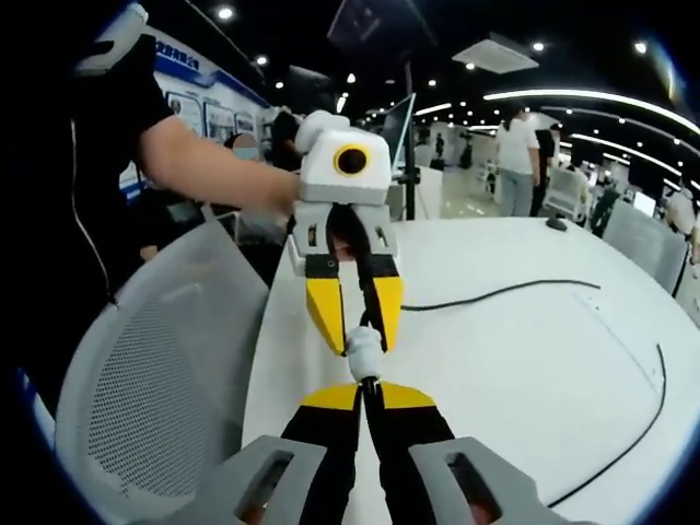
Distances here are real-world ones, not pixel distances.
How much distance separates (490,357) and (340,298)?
0.220 metres

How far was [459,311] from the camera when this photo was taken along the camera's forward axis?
1.060 ft

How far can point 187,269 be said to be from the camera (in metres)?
0.254

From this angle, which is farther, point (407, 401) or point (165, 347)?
point (165, 347)

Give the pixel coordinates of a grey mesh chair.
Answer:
(164, 360)

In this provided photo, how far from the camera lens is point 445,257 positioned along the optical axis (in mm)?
471

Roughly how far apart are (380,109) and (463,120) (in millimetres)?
2017

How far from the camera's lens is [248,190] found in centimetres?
26.3

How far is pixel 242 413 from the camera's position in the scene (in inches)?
8.36

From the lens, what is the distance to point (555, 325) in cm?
26.4

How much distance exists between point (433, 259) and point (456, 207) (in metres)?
3.651

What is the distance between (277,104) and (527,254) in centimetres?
537.3

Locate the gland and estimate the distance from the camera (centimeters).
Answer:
(364, 348), 12.3 centimeters

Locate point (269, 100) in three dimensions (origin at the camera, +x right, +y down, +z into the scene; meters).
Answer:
(-1.867, -3.619, 3.627)

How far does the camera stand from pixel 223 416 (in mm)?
189

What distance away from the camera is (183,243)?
26.4 centimetres

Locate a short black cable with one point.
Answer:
(370, 385)

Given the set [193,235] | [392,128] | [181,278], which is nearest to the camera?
[181,278]

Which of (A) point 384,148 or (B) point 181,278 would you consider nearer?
(A) point 384,148

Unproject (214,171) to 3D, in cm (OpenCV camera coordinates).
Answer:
(-18.5, -13.0, 23.7)
